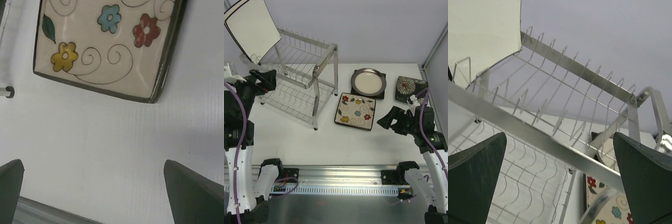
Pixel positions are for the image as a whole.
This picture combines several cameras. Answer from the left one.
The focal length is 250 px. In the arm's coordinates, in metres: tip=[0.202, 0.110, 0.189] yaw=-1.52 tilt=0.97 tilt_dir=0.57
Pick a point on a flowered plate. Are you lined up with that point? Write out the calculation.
Flowered plate: pixel (106, 28)
Going straight down, the gripper lands at: (182, 139)
Gap right in the image ≈ -0.093 m
Gap up in the image ≈ 0.138 m
Image right, in the arm's axes = (cos(yaw), sin(yaw)) = (cos(-1.52), sin(-1.52)) = (0.051, -0.999)
Image up, in the arm's axes = (-sin(yaw), cos(yaw)) = (0.999, 0.051)
Move = gap right × image right + gap up × image up = -0.093 × (0.051, -0.999) + 0.138 × (0.999, 0.051) = (0.133, 0.100) m
Goal = tip + move = (0.202, 0.110) + (0.133, 0.100) = (0.335, 0.210) m
Distance to move = √(0.133² + 0.100²) = 0.166 m
Lined up (within 0.02 m)? 0.166 ≥ 0.02, so no
